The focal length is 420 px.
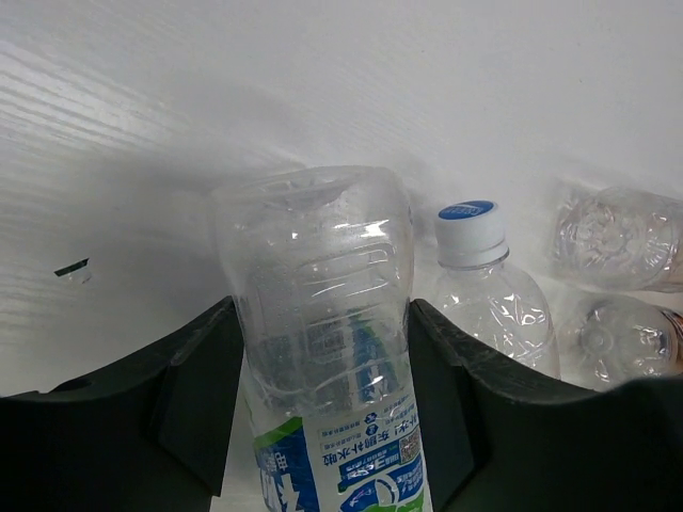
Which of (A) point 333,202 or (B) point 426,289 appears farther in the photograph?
(B) point 426,289

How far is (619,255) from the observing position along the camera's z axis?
24.5 cm

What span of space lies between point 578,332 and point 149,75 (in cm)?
28.4

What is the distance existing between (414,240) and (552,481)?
0.609 ft

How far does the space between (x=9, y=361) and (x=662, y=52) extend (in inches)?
16.40

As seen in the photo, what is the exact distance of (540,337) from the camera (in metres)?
0.192

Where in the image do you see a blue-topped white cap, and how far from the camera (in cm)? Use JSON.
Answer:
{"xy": [466, 219], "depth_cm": 17.6}

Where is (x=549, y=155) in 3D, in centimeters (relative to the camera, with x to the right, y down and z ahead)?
(12.5, -6.6, 25.4)

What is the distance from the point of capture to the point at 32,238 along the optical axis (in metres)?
0.139

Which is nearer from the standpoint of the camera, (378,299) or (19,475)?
(19,475)

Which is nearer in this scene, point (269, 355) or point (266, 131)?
point (269, 355)

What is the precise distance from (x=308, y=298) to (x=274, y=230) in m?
0.028

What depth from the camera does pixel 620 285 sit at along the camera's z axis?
25.5 cm

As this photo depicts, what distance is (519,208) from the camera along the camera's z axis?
25.0 centimetres

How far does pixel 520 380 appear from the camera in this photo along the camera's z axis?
0.077 m

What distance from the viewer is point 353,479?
0.148 metres

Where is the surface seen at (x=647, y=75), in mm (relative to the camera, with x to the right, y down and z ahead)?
(213, -131, 290)

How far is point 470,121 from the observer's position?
0.721 feet
